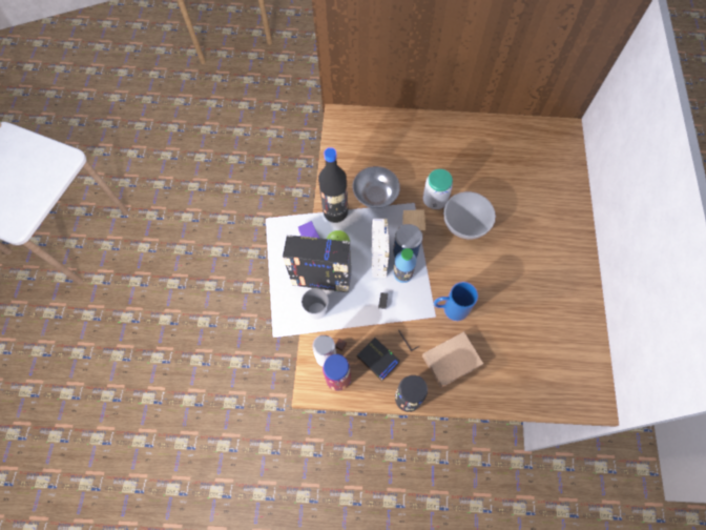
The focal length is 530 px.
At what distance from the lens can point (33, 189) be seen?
2.079 m

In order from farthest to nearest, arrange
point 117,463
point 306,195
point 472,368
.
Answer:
point 306,195, point 117,463, point 472,368

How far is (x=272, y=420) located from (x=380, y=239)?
1.161m

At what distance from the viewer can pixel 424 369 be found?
139.3 centimetres

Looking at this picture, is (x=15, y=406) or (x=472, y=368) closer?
(x=472, y=368)

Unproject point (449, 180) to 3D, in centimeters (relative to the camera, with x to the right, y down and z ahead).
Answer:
(27.2, -23.9, 148.3)

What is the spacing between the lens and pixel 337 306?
4.805ft

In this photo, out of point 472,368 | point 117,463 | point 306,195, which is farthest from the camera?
point 306,195

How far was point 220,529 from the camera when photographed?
6.644ft

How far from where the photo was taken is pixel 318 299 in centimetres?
144.4

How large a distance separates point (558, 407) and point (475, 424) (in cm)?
85.6

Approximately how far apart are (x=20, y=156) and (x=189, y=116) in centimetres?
85.7

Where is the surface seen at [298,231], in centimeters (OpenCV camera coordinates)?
(-15.6, -9.6, 154.7)

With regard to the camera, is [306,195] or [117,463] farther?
[306,195]

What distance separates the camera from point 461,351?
1.376 meters

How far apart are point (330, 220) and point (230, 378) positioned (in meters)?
1.022

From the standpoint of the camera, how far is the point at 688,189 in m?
1.085

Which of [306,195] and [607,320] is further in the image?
[306,195]

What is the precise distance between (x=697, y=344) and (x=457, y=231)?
0.688m

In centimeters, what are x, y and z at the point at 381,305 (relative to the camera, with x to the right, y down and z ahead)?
(8.0, 11.1, 144.5)

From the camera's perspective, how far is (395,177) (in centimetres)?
156.9

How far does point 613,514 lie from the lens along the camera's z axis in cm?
201.5

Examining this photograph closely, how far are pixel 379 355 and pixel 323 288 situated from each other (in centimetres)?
24.8
